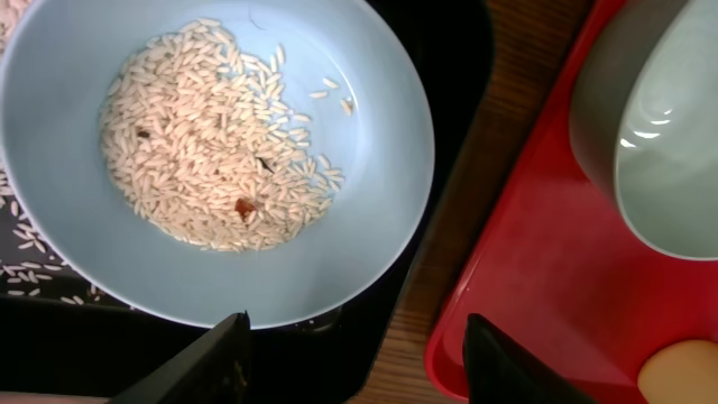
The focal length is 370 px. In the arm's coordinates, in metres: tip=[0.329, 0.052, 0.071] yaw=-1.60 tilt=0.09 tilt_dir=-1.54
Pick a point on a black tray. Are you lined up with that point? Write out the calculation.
Black tray: pixel (83, 349)
Where the gripper would land: (343, 214)
Error right in the image: about -0.118 m
Error up in the image: about -0.060 m
Image right, in the arm's axes = (cos(yaw), sin(yaw)) = (cos(-1.60), sin(-1.60)) = (-0.029, -1.000)
Image up, in the arm's axes = (-sin(yaw), cos(yaw)) = (1.000, -0.029)
Move = error right * image right + error up * image up = -0.118 * (-0.029, -1.000) + (-0.060) * (1.000, -0.029) = (-0.057, 0.120) m
New position = tip + move = (0.329, 0.052) + (-0.057, 0.120) = (0.272, 0.172) m
Distance to move = sqrt((-0.057)^2 + 0.120^2) = 0.133 m
Lined up (within 0.02 m)? 0.133 >= 0.02, so no
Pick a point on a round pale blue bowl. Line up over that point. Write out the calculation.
Round pale blue bowl: pixel (191, 285)
Where the gripper would land: (343, 214)
Error right in the image: about -0.061 m
Error up in the image: about -0.022 m
Image right, in the arm's axes = (cos(yaw), sin(yaw)) = (cos(-1.60), sin(-1.60)) = (-0.029, -1.000)
Image up, in the arm's axes = (-sin(yaw), cos(yaw)) = (1.000, -0.029)
Move = error right * image right + error up * image up = -0.061 * (-0.029, -1.000) + (-0.022) * (1.000, -0.029) = (-0.020, 0.062) m
New position = tip + move = (0.329, 0.052) + (-0.020, 0.062) = (0.309, 0.114) m
Distance to move = sqrt((-0.020)^2 + 0.062^2) = 0.065 m
Lined up before the move (within 0.02 m)? 0.065 >= 0.02, so no
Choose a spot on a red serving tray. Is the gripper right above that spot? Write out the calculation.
Red serving tray: pixel (595, 301)
Where the gripper would land: (343, 214)
Error right in the image: about 0.151 m
Error up in the image: about -0.072 m
Image right, in the arm's axes = (cos(yaw), sin(yaw)) = (cos(-1.60), sin(-1.60)) = (-0.029, -1.000)
Image up, in the arm's axes = (-sin(yaw), cos(yaw)) = (1.000, -0.029)
Move = error right * image right + error up * image up = 0.151 * (-0.029, -1.000) + (-0.072) * (1.000, -0.029) = (-0.076, -0.149) m
New position = tip + move = (0.329, 0.052) + (-0.076, -0.149) = (0.253, -0.097) m
Distance to move = sqrt((-0.076)^2 + (-0.149)^2) = 0.167 m
Lined up (within 0.02 m)? 0.167 >= 0.02, so no
